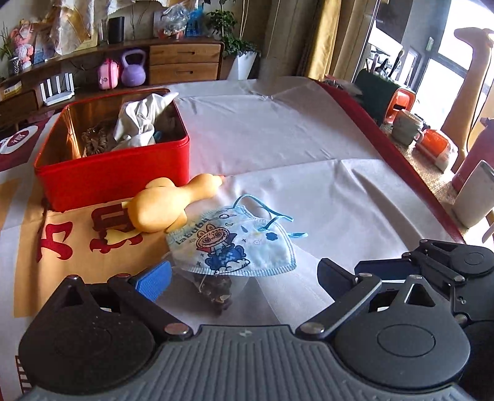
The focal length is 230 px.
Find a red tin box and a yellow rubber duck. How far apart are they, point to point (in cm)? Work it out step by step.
Red tin box: pixel (108, 172), depth ≈ 20.3 cm
Yellow rubber duck: pixel (167, 206), depth ≈ 20.7 cm
Gap across the image ≈ 7.4 cm
Depth gap = 20.7 - 20.3 = 0.4 cm
Total distance = sqrt(gap across the image^2 + depth gap^2) = sqrt(7.4^2 + 0.4^2) = 7.4 cm
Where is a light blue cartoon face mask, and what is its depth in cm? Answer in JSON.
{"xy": [235, 247], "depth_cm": 17.0}
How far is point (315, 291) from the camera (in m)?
0.19
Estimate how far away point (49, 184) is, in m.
0.17
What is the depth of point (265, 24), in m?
1.43
